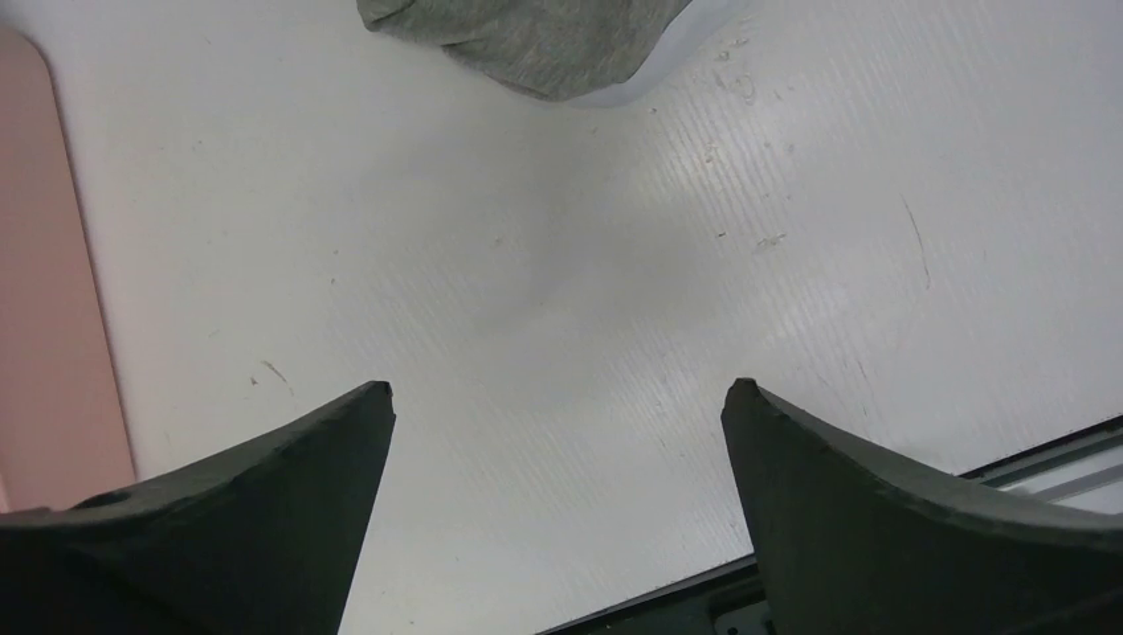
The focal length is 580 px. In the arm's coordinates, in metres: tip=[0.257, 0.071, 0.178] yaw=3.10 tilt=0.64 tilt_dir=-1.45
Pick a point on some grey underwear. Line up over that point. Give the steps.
Grey underwear: pixel (530, 46)
Spot straight below the gripper: (593, 274)
Offset right in the picture ≈ -0.027 m
Offset up in the picture ≈ 0.107 m
Picture right, in the arm's axes = (cos(yaw), sin(yaw)) = (cos(3.10), sin(3.10)) = (-0.999, 0.042)
Picture up, in the arm's axes = (-sin(yaw), cos(yaw)) = (-0.042, -0.999)
Move = offset right × picture right + offset up × picture up = -0.027 × (-0.999, 0.042) + 0.107 × (-0.042, -0.999) = (0.022, -0.108) m
Target = tip + move = (0.257, 0.071) + (0.022, -0.108) = (0.279, -0.037) m
Distance to move = √(0.022² + (-0.108)²) = 0.110 m
Lined up to begin with (within 0.02 m)? 0.110 ≥ 0.02, so no
